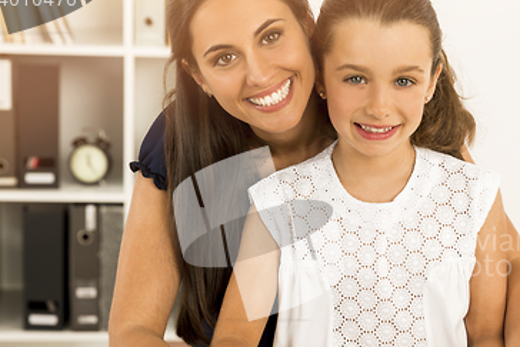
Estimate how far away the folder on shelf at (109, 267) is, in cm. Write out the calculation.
Endpoints: (107, 205), (106, 330)
Real size ≈ 39.7 cm
Size in the image = √((107 - 106)² + (330 - 205)²) = 125 px
Focal length ≈ 680 px
Depth = focal length · real size / size in the image = 680 · 39.7 / 125 = 216.0 cm
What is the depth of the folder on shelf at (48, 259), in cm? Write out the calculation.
Endpoints: (45, 204), (45, 329)
Real size ≈ 39.5 cm
Size in the image = 329 - 204 = 125 px
Depth = focal length · real size / size in the image = 680 · 39.5 / 125 = 214.9 cm
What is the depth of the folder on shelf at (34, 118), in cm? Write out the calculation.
Endpoints: (37, 64), (37, 186)
Real size ≈ 38.2 cm
Size in the image = 186 - 64 = 122 px
Depth = focal length · real size / size in the image = 680 · 38.2 / 122 = 212.9 cm
